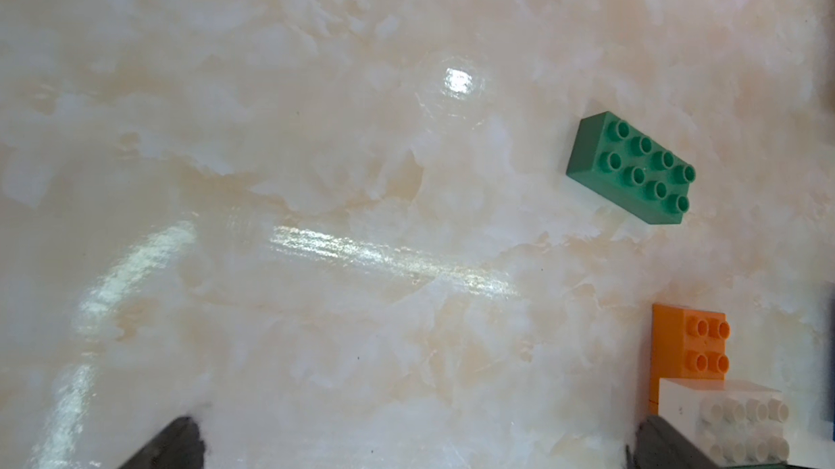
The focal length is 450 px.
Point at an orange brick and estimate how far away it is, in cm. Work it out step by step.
Position in the image: (688, 333)
Endpoints: (651, 356), (728, 360)
Size in pixels = √((728 − 651)² + (360 − 356)²) = 77 px
Physical size ≈ 3.9 cm
Depth = focal length × physical size ÷ size in pixels = 450 × 3.9 ÷ 77 = 22.8 cm
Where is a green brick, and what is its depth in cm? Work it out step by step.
Position in the image: (621, 164)
Endpoints: (576, 136), (688, 204)
Size in pixels = √((688 − 576)² + (204 − 136)²) = 131 px
Physical size ≈ 6.8 cm
Depth = focal length × physical size ÷ size in pixels = 450 × 6.8 ÷ 131 = 23.4 cm
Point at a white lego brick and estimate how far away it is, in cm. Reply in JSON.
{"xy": [729, 415], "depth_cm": 21.1}
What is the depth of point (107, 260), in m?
0.158
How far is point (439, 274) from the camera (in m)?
0.204
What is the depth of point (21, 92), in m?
0.153
